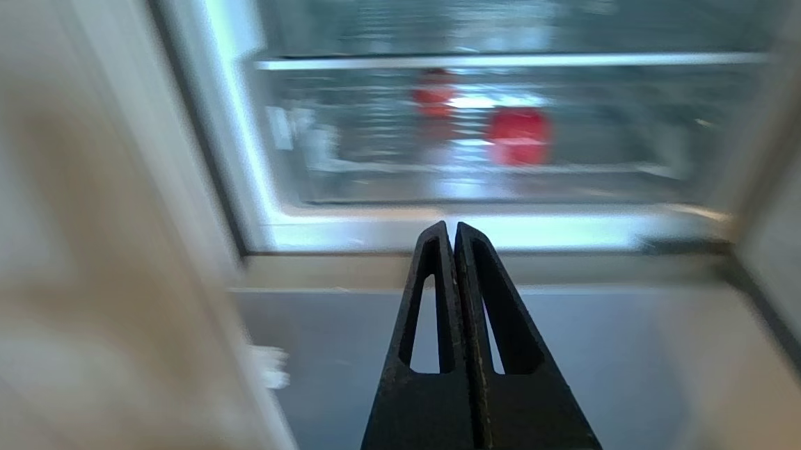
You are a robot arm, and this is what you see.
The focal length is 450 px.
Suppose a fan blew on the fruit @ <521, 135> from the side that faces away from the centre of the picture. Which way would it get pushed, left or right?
Left
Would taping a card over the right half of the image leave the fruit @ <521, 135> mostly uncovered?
No
